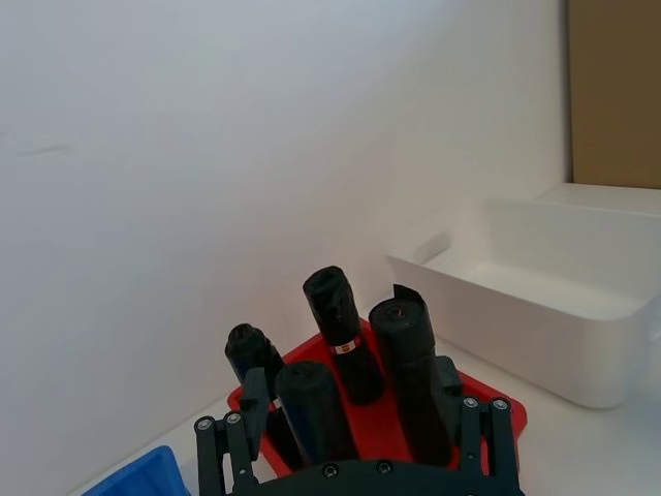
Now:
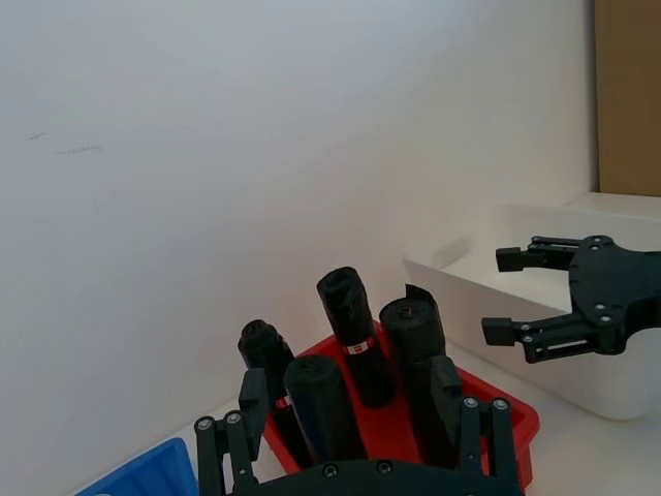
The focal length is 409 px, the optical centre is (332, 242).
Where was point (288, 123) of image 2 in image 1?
[268, 120]
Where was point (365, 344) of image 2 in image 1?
[352, 343]
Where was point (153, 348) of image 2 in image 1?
[134, 354]
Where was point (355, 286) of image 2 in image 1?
[342, 286]
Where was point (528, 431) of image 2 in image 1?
[517, 426]
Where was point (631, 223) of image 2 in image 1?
[607, 217]
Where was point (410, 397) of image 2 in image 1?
[401, 397]
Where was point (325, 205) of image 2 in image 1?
[307, 202]
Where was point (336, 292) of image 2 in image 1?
[323, 293]
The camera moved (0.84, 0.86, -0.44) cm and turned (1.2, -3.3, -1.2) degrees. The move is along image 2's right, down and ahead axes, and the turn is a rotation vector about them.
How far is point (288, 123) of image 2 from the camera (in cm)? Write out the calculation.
Match in image 1: (268, 120)
Lens distortion: small
Corrected for the turn = (268, 120) rotated by (-1.2, 3.3, 1.2) degrees = (295, 129)
Shift in x = 295 - 288 = 7 px, too small to triangulate
Depth ~ 50.8 cm
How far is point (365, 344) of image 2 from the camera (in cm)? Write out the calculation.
Match in image 1: (352, 343)
Lens distortion: small
Corrected for the turn = (352, 343) rotated by (-1.2, 3.3, 1.2) degrees = (374, 353)
Shift in x = 374 - 365 = 9 px, too small to triangulate
Depth ~ 41.4 cm
